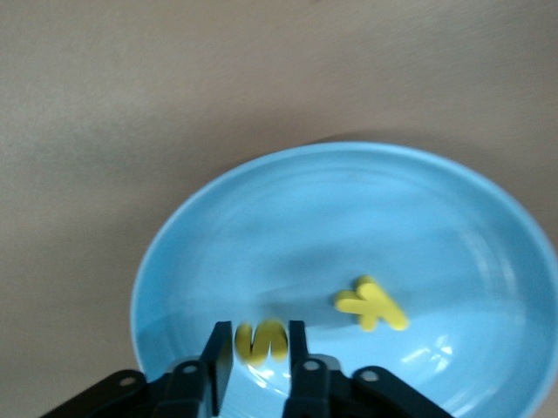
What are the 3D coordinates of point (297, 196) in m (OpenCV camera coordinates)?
(0.007, -0.007, 0.147)

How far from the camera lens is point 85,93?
0.475ft

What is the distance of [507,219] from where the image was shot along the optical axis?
0.439 ft

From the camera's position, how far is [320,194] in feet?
0.48

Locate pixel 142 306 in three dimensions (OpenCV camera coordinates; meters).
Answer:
(-0.064, 0.044, 0.156)

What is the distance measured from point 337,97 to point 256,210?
0.193 ft

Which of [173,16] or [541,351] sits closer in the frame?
[173,16]

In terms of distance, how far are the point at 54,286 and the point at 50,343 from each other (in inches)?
1.63

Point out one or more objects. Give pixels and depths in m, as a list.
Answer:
- blue plate (350, 200): 0.148 m

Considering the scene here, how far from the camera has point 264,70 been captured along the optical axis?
0.450ft

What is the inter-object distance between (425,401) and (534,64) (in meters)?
0.13

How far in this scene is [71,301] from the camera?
0.604 ft

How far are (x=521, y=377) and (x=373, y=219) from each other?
108 mm

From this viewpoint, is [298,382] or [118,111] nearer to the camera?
[298,382]

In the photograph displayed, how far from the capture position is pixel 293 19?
130 millimetres

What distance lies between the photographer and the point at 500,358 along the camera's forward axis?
0.545 ft

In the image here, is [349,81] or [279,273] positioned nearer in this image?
[349,81]

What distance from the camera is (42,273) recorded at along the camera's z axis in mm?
179
